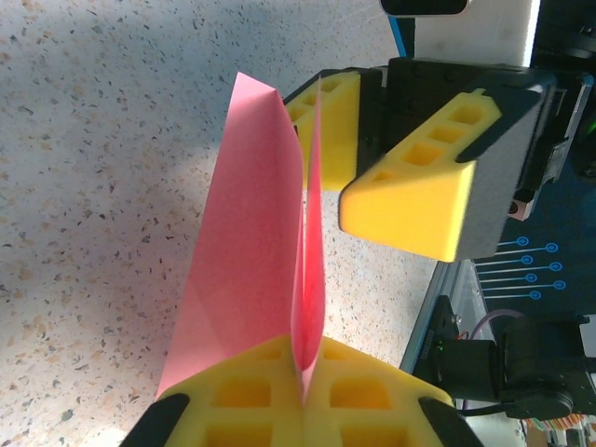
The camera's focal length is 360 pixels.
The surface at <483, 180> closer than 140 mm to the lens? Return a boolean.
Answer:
true
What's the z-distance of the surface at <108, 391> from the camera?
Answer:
138 mm
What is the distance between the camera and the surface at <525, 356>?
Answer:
331 mm
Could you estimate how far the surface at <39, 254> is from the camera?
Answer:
128 mm
